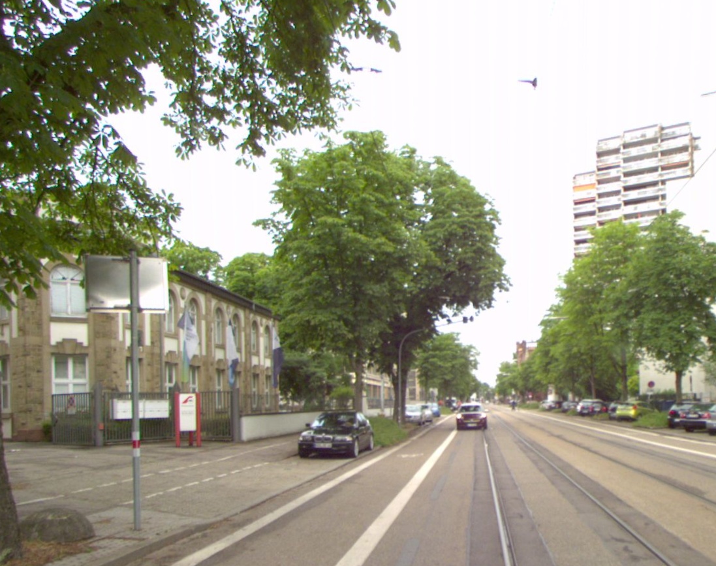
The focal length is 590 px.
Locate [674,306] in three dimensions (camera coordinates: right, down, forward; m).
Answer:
(17.21, 0.99, 30.13)

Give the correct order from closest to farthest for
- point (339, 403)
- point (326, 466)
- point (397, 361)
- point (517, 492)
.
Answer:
1. point (517, 492)
2. point (326, 466)
3. point (397, 361)
4. point (339, 403)

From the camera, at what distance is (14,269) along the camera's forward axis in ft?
21.6

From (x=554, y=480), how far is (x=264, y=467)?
25.9 feet

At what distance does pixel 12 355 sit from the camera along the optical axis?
2574 cm

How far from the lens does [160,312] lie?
8.24m

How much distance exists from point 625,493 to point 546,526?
308cm

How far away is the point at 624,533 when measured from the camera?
21.3ft

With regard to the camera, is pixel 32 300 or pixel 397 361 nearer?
pixel 32 300

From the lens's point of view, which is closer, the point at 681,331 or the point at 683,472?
the point at 683,472

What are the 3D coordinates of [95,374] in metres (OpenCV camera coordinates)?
(-9.93, 3.77, 25.55)

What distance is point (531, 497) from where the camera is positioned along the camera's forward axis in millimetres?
9368

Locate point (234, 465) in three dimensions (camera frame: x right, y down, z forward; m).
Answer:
(-3.24, 4.93, 16.42)

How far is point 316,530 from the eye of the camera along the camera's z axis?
785cm

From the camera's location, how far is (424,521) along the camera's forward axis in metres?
7.81

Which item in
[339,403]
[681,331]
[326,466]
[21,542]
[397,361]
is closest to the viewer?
[21,542]

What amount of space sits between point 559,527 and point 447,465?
312 inches

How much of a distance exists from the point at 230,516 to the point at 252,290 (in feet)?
148

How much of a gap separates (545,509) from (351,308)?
18.9 m

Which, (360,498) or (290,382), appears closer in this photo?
(360,498)

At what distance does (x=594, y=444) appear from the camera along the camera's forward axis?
20324 mm

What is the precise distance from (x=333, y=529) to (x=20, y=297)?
4366 millimetres

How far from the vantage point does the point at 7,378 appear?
1035 inches
